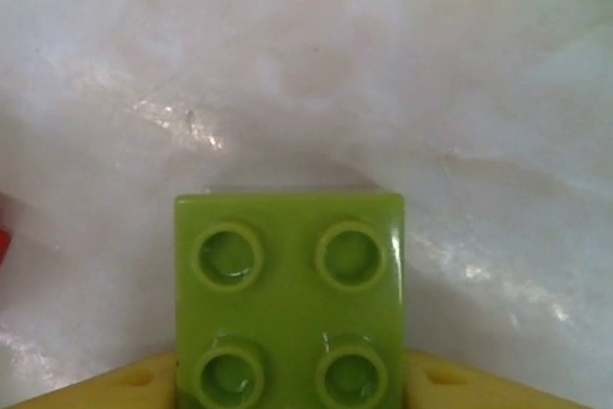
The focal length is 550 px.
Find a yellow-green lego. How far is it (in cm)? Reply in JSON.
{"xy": [291, 318], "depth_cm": 7.5}
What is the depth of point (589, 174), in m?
0.09
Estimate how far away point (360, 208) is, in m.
0.07
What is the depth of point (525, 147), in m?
0.09
